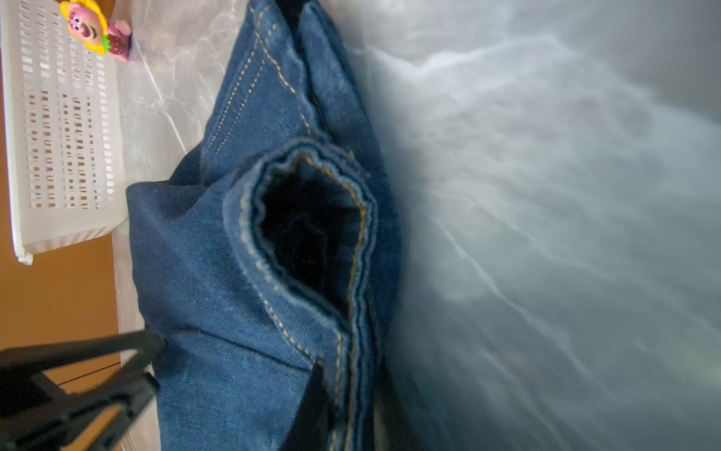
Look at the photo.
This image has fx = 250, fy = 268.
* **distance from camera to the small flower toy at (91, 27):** 30.9cm
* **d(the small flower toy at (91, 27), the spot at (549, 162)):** 48.9cm
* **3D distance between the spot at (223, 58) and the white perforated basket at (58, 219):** 32.9cm
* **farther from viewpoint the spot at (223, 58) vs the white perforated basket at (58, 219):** the white perforated basket at (58, 219)
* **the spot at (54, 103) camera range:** 32.4cm
